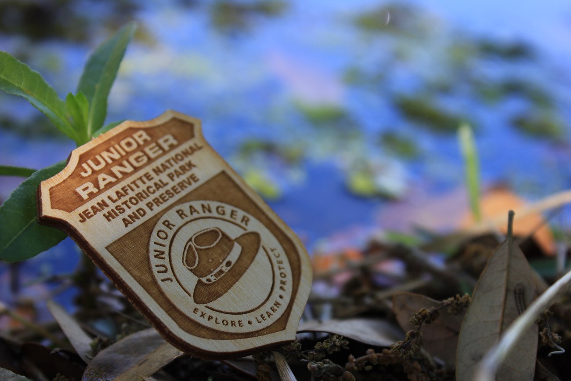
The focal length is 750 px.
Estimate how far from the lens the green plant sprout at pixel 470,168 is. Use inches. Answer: Depth: 10.5 in.
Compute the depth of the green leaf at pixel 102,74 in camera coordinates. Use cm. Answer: That's 19.6 cm.
